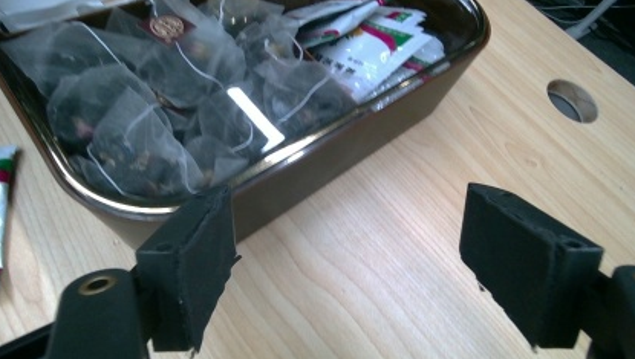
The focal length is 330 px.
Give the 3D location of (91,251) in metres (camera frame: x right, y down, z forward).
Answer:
(-0.112, 0.036, 0.164)

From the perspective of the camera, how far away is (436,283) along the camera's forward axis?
19.1cm

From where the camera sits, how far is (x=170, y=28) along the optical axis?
16.1 cm

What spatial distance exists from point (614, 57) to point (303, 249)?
6.469ft

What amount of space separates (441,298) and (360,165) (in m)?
0.093

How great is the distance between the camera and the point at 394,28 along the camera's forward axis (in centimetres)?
21.5

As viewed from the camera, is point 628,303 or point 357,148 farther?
point 357,148

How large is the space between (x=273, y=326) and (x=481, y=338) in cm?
11.5

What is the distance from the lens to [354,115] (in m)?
0.156

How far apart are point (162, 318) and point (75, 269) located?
0.130 meters

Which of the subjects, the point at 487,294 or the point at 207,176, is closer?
the point at 207,176

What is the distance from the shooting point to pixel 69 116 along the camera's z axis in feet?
0.461

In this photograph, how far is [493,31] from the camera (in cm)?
32.0

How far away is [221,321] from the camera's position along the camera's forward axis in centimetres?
16.1

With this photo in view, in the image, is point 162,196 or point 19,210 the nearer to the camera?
point 162,196

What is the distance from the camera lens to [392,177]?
0.218 meters

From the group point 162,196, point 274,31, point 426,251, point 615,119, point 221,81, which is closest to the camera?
point 162,196

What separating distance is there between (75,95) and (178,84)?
1.64 inches

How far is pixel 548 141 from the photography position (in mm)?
264

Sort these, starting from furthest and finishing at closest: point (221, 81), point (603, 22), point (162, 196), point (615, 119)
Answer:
point (603, 22) > point (615, 119) > point (221, 81) > point (162, 196)

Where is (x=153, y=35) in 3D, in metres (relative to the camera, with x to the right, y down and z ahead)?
(-0.079, -0.069, 0.160)

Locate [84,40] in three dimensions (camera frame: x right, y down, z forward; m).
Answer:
(-0.107, -0.064, 0.153)
